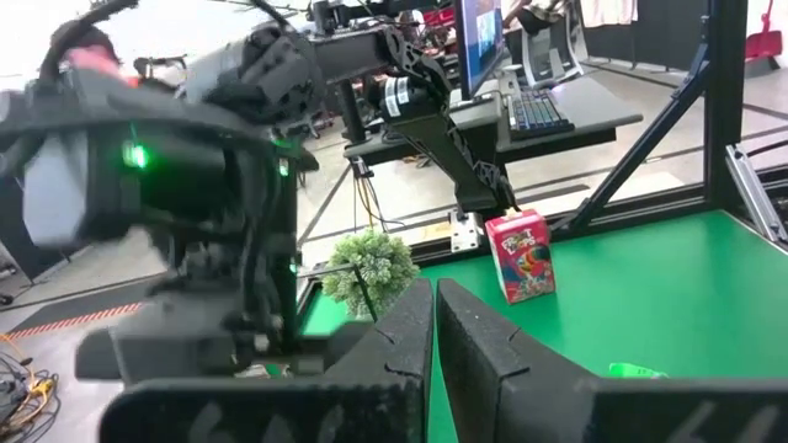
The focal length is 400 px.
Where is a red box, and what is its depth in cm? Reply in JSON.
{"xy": [518, 233], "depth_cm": 53.7}
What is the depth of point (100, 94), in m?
0.169
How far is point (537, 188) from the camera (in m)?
2.849
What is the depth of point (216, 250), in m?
0.217
